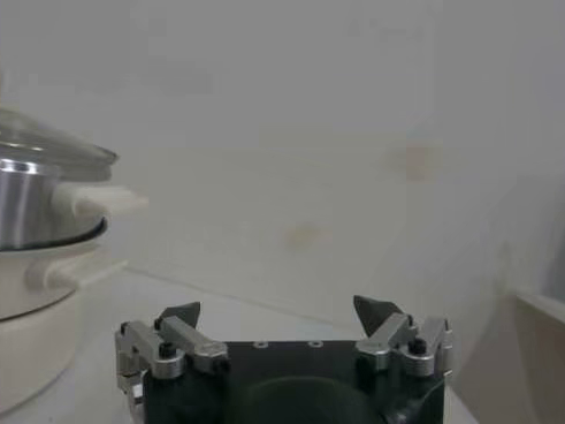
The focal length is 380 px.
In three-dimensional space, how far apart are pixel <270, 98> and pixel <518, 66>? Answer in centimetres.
42.9 cm
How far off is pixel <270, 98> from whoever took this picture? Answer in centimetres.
65.7 cm
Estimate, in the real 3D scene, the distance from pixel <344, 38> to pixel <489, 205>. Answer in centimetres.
38.9 cm
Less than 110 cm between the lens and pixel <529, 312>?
Yes
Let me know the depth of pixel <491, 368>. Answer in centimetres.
72.5 cm
